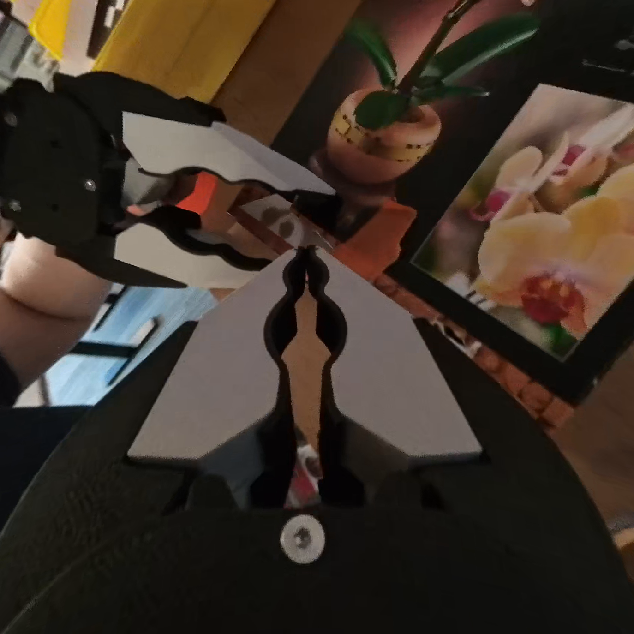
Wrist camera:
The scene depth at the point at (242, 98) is 33 cm.
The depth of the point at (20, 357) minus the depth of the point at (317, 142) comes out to 19 cm.
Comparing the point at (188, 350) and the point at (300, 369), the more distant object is the point at (300, 369).
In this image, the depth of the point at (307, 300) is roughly 25 cm.
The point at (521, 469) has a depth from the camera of 7 cm.
